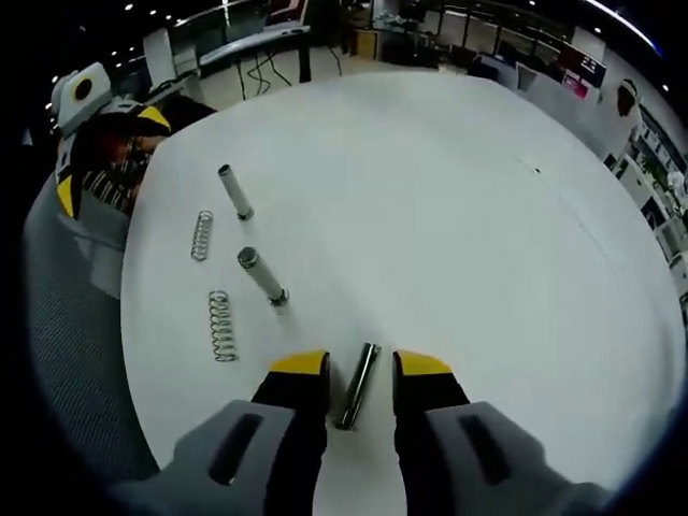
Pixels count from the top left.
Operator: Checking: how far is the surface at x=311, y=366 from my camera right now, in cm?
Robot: 9.6 cm.
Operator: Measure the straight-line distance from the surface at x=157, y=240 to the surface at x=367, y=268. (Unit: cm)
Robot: 24.0 cm.
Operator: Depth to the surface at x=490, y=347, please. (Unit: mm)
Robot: 133 mm.
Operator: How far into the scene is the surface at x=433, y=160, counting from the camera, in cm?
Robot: 24.8 cm.
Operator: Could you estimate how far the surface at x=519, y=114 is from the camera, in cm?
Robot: 40.1 cm.
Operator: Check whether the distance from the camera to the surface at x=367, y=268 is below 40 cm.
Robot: Yes.
